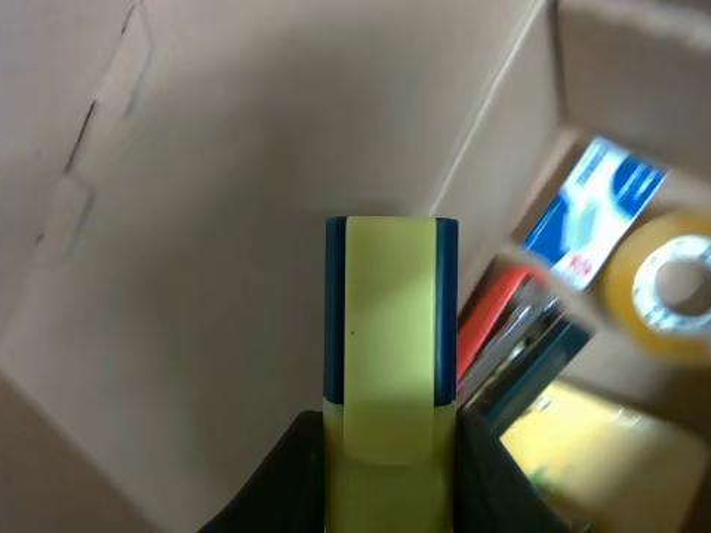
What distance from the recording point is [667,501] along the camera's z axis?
171mm

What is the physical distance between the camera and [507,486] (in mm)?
63

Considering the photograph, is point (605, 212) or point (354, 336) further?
point (605, 212)

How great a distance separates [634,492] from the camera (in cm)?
17.5

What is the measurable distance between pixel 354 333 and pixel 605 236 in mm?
143

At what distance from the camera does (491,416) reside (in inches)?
7.19

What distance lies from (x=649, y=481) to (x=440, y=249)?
159 millimetres

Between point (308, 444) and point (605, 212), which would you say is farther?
point (605, 212)

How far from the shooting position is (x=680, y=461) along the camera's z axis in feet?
0.559

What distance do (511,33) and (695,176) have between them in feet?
0.354

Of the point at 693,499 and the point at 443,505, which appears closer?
the point at 443,505

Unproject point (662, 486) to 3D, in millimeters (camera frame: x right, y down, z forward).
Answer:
(115, 83, 172)

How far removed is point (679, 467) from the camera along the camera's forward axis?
17.0 centimetres

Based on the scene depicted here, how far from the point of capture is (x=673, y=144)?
157 millimetres

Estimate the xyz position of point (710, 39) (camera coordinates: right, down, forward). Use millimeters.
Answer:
(78, -50, 100)

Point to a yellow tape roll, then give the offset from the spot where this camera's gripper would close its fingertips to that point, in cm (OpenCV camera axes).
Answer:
(692,289), offset (12.1, -2.5, 7.6)

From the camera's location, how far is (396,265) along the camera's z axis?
80 millimetres

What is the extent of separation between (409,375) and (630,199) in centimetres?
14.7
